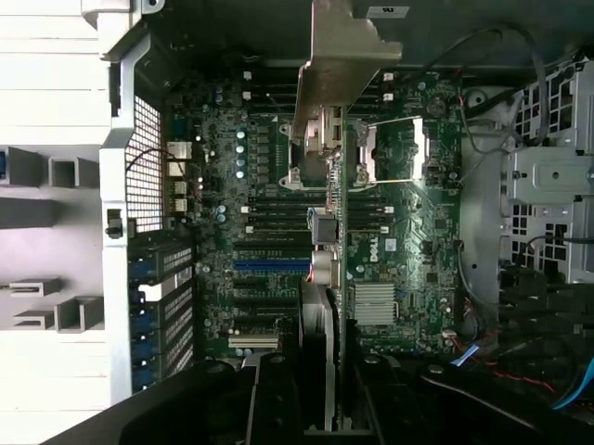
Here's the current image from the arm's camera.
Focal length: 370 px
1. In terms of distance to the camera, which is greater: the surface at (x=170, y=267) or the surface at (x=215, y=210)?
surface at (x=215, y=210)
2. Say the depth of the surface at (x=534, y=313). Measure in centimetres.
32.3
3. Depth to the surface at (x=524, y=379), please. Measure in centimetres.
33.4
